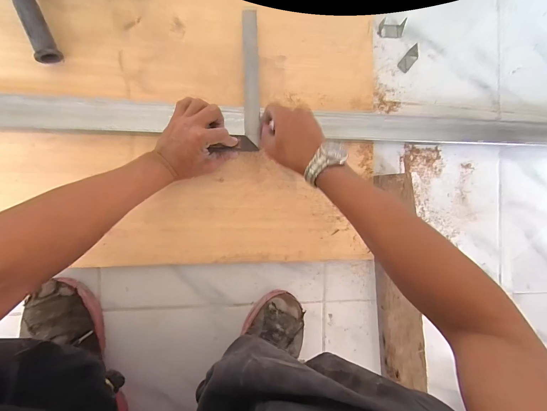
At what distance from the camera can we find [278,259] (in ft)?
1.670

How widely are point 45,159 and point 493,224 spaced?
0.863 meters

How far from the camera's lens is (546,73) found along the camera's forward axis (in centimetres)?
60.4

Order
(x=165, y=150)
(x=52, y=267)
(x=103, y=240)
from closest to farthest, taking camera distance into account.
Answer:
(x=52, y=267) → (x=165, y=150) → (x=103, y=240)

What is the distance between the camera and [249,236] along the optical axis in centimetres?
50.4

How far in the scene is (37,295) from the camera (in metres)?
0.429

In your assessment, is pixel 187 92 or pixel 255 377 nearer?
pixel 255 377

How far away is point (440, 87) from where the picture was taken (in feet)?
1.893

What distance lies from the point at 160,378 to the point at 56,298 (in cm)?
21.7

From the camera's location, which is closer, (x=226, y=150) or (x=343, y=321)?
(x=226, y=150)

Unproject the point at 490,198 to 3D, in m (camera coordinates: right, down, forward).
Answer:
(0.460, -0.015, 0.586)

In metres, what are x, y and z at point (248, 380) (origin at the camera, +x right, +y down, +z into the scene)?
(-0.026, 0.183, 0.290)

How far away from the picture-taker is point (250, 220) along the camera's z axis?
50.5 cm

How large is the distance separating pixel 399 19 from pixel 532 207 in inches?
18.96

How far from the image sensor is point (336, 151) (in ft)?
1.212

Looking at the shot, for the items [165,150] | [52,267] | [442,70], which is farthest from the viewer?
[442,70]

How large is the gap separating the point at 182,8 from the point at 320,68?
267 millimetres

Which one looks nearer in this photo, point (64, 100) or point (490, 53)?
point (64, 100)

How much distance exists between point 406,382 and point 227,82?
63.5cm

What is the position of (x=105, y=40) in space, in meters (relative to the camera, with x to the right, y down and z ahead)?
(-0.284, -0.279, 0.470)

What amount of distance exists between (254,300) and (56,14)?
588 mm

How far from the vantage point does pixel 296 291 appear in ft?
1.759

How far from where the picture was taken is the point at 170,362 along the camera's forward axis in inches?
19.25
